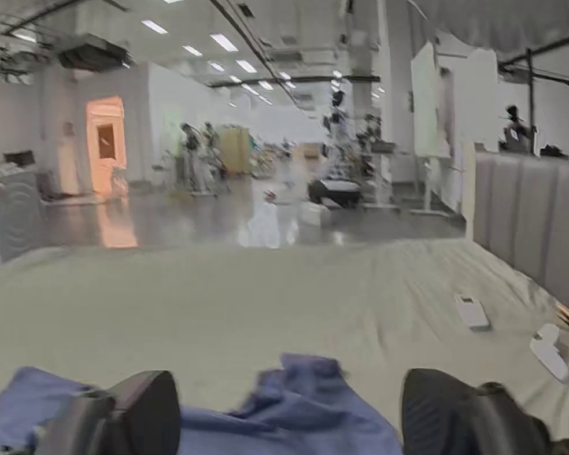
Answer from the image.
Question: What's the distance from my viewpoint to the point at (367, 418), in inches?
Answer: 15.7 inches

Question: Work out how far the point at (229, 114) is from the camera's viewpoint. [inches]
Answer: 278.9 inches

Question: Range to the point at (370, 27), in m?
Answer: 6.151 metres

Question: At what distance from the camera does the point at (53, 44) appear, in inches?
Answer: 205.0 inches

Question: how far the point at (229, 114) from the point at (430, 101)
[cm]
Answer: 469.3 centimetres

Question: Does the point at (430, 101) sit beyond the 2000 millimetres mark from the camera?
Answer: Yes

